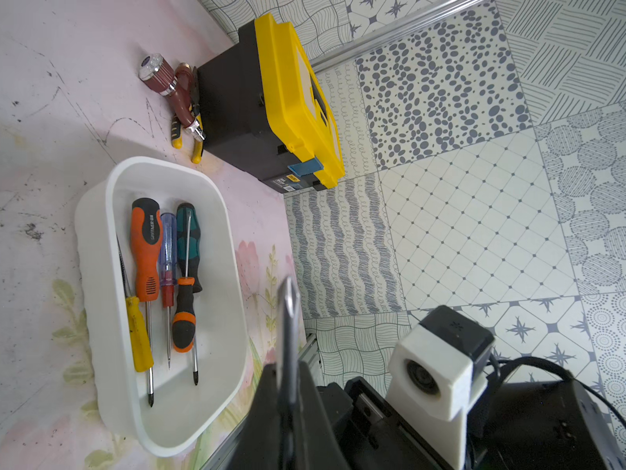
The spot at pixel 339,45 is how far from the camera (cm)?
It's 76.0 cm away.
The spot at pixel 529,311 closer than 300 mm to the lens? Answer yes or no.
No.
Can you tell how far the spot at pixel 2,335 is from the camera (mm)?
162 mm from the camera.
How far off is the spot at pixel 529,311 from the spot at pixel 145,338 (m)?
It comes to 0.770 m.
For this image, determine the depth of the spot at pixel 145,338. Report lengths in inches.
Approximately 9.7 in.
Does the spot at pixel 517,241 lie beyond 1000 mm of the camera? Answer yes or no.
No.
